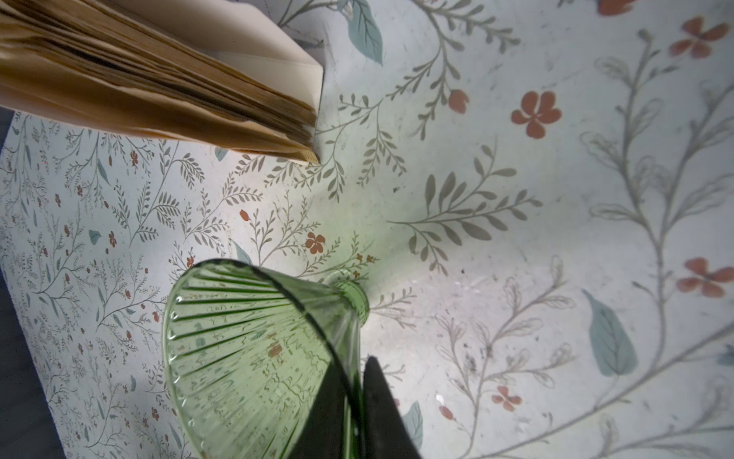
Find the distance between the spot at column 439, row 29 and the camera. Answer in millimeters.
117
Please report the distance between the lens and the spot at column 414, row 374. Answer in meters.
0.147
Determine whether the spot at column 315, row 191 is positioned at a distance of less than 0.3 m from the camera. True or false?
True.
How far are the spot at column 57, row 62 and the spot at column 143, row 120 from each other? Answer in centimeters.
3.1
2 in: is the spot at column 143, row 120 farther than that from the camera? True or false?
True.
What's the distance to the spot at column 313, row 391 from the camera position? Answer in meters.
0.127
